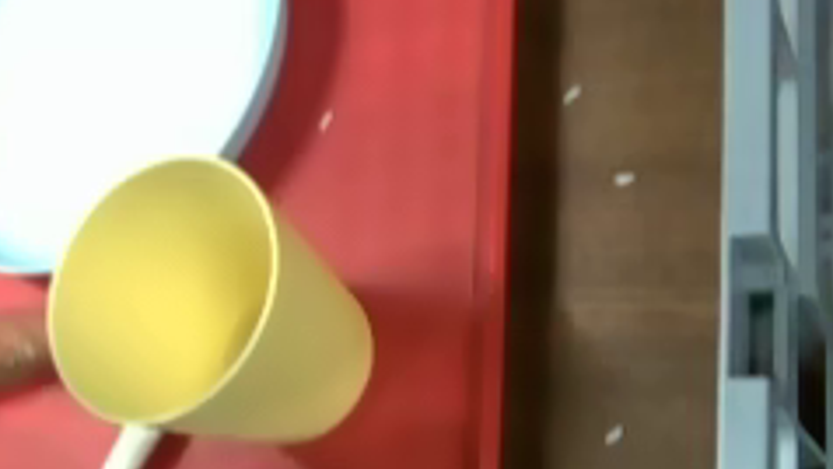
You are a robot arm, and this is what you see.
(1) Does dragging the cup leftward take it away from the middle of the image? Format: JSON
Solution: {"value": "yes"}
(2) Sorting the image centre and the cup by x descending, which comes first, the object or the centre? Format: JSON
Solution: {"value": "the centre"}
